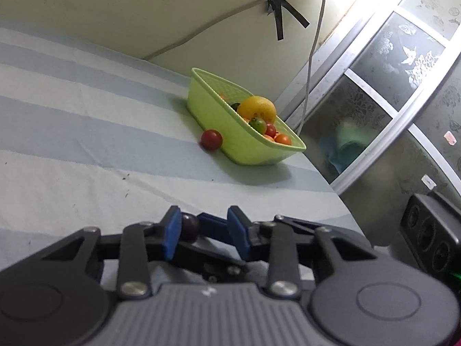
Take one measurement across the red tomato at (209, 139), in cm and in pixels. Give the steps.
True size ≈ 2.7 cm
Edges: (200, 138), (222, 141)
Size in pixels = √((222 − 200)² + (141 − 138)²) = 22 px
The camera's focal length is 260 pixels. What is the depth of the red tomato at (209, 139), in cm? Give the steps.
Distance = focal length × true size ÷ size in pixels = 260 × 2.7 ÷ 22 = 31.9 cm
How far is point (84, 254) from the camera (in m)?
0.07
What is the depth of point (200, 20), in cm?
46.7
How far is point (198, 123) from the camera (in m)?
0.36
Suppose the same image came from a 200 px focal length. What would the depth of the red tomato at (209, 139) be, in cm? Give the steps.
Distance = focal length × true size ÷ size in pixels = 200 × 2.7 ÷ 22 = 24.5 cm
